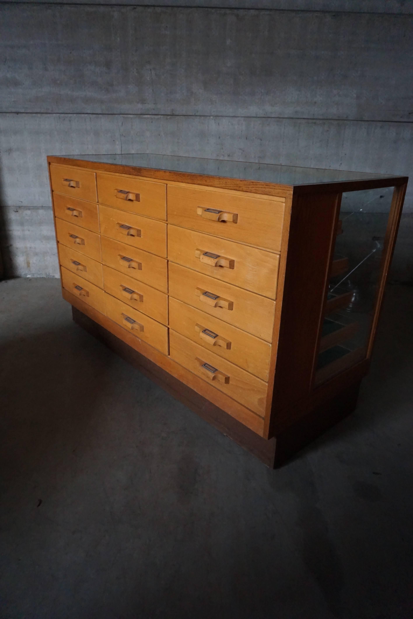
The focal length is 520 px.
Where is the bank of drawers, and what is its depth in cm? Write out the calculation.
Pixel: (177, 270)
Endpoints: (50, 171), (269, 344)
Span in the image = √((269 - 50)² + (344 - 171)²) = 279 px
True span ≈ 118.0 cm
Distance from the camera = focal length × true span / span in the image = 520 × 118.0 / 279 = 219.9 cm
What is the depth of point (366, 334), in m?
2.327
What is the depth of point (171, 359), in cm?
240.0
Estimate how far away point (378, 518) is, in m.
1.904
